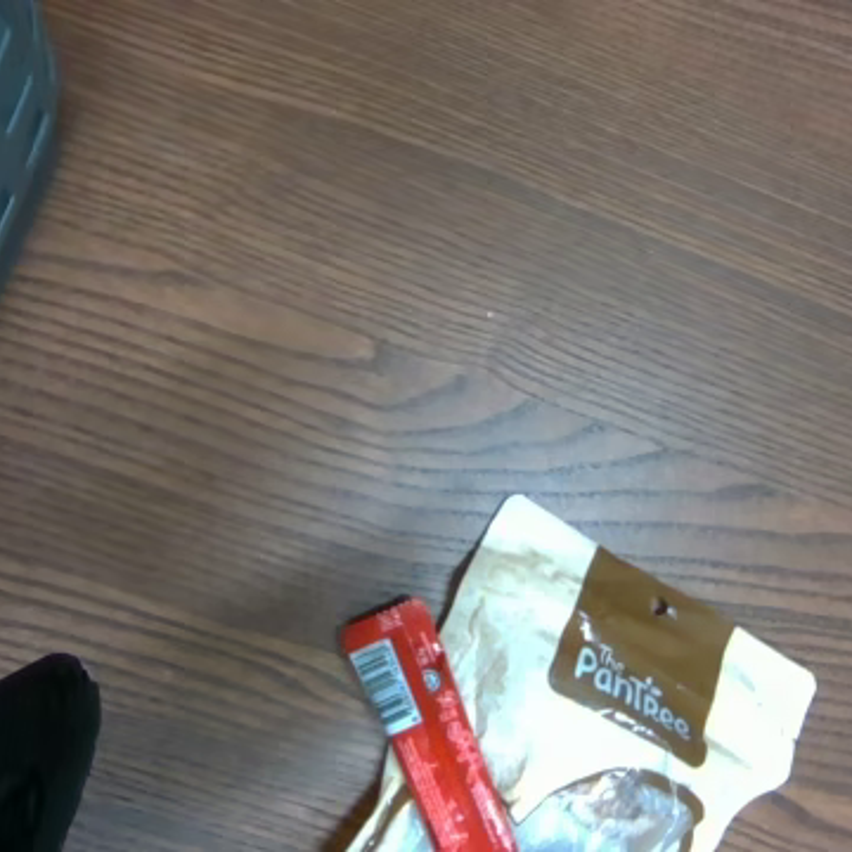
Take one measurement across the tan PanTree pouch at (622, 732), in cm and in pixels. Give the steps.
Actual span ~ 13.9 cm
Edge pixels: (444, 626), (743, 804)
Span in pixels = sqrt((743 - 444)**2 + (804 - 626)**2) = 348 px
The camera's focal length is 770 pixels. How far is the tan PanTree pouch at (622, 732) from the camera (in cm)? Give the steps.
Distance = focal length * actual span / span in pixels = 770 * 13.9 / 348 = 30.8 cm
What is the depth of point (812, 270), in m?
0.363
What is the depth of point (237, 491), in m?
0.296
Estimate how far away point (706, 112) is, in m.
0.363
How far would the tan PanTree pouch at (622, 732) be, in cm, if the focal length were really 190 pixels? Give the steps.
Distance = focal length * actual span / span in pixels = 190 * 13.9 / 348 = 7.6 cm
